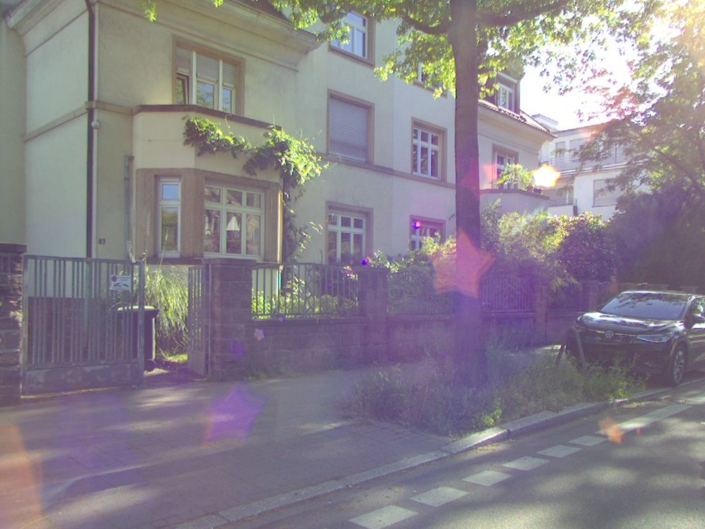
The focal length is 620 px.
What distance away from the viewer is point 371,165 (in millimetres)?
19426

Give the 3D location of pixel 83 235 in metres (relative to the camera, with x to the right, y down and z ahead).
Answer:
(-5.92, -0.61, 13.15)

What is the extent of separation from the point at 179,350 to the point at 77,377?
3.85 meters

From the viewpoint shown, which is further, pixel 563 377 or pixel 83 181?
pixel 83 181

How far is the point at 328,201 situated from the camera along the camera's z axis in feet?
58.9

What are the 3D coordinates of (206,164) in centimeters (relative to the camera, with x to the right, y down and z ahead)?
(-321, -211, 1338)

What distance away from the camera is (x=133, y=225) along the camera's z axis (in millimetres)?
13343

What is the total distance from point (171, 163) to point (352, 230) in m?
7.08

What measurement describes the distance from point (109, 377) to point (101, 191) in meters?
6.14

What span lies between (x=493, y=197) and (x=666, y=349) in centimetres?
1342

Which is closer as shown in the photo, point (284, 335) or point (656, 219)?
point (284, 335)

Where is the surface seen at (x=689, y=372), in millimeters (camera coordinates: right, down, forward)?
(6655, 2060, 12737)

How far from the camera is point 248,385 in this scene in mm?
8503

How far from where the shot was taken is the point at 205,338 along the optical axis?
30.1 feet

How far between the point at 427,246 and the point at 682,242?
1404 cm

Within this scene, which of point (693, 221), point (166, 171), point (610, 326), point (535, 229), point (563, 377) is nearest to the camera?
point (563, 377)

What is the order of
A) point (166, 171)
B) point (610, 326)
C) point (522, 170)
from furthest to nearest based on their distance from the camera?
1. point (522, 170)
2. point (166, 171)
3. point (610, 326)

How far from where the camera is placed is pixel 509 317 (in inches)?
603

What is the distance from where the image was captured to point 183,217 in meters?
13.1

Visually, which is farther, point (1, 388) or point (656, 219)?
point (656, 219)

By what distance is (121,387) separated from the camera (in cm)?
798

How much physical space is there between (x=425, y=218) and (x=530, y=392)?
1357 centimetres

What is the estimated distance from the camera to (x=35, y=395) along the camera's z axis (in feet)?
23.7
